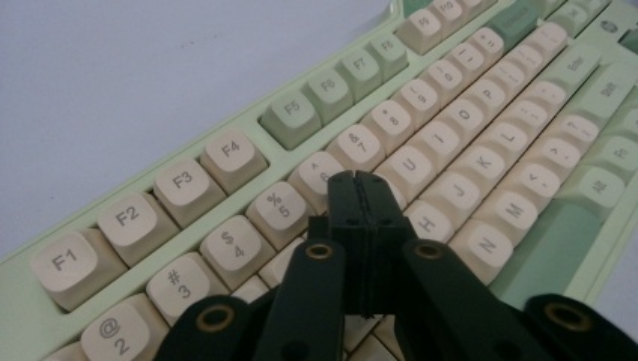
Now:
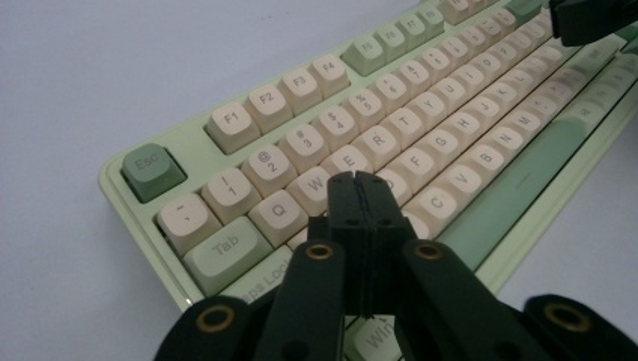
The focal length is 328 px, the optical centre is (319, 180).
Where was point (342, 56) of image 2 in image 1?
[260, 119]
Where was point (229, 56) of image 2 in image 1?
[131, 106]
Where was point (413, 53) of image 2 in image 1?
[362, 105]
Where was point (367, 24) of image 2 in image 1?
[317, 46]
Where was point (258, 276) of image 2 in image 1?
out of view
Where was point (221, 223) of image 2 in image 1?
out of view
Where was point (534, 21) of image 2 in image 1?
[528, 43]
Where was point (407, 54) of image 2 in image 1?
[353, 108]
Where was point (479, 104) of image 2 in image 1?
[450, 187]
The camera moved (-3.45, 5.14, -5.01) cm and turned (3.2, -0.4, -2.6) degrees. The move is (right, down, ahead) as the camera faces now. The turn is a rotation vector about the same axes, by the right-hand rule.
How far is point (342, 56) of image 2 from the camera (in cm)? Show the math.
Same point in image 1: (260, 119)
Lens distortion: small
Without the rotation = (260, 119) rotated by (-3.2, 0.4, 2.6) degrees = (265, 135)
Parallax in y = 135 - 56 = 79 px
Pixels from centre = 135 - 180 = -45 px
Depth = (focal length * move down - pixels from centre * move ahead) / parallax = (328 * 5.14 - (-45) * (-5.01)) / 79 = (1685.92 - 225.45) / 79 = 1460.47 / 79 = 18.5 cm
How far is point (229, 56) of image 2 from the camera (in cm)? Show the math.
Same point in image 1: (131, 106)
Lens distortion: small
Without the rotation = (131, 106) rotated by (-3.2, 0.4, 2.6) degrees = (139, 117)
Parallax in x = 139 - 229 = -90 px
Pixels from centre = 139 - 319 = -180 px
Depth = (focal length * move right - pixels from centre * move ahead) / parallax = (328 * (-3.45) - (-180) * (-5.01)) / (-90) = (-1131.6 - 901.8) / (-90) = -2033.4 / (-90) = 22.6 cm
